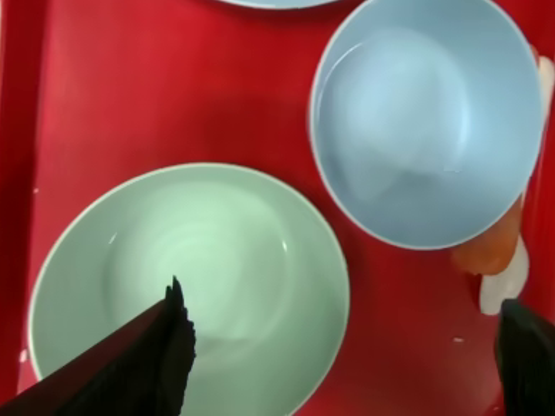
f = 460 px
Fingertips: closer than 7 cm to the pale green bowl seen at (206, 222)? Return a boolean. false
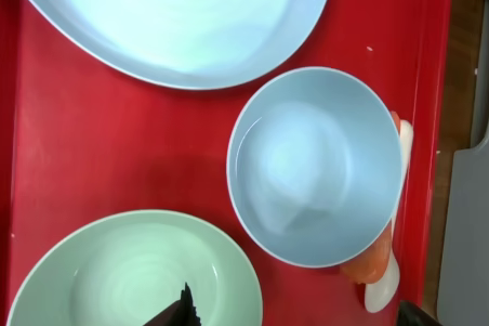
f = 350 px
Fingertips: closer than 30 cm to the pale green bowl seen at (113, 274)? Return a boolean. true
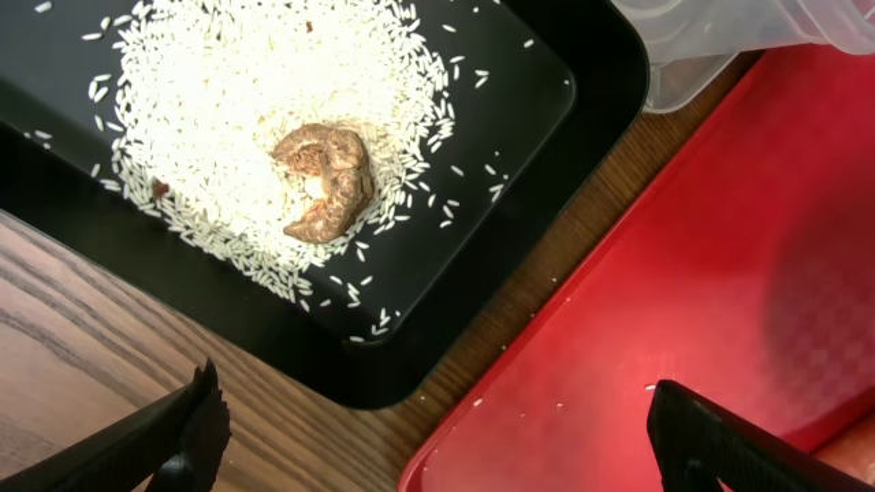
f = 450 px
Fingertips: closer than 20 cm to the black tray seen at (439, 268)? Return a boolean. true
